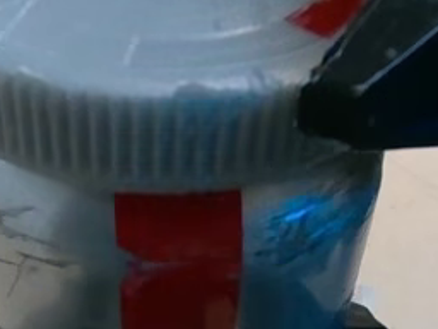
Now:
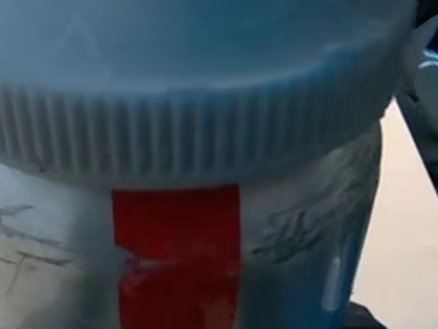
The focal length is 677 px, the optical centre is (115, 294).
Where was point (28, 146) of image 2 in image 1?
on the gripper
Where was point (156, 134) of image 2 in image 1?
on the gripper
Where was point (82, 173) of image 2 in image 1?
on the gripper
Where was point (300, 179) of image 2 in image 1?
on the gripper
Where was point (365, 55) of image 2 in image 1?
on the gripper
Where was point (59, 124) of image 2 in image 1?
on the gripper
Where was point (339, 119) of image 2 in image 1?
on the gripper
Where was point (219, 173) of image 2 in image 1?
on the gripper
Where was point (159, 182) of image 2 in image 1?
on the gripper
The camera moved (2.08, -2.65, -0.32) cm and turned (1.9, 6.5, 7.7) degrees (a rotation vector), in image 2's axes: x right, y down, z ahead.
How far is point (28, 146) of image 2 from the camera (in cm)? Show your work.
In image 1: it moves with the camera, so can't triangulate
Estimated depth ≈ 6.4 cm
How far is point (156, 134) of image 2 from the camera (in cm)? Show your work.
In image 1: it moves with the camera, so can't triangulate
Estimated depth ≈ 5.9 cm
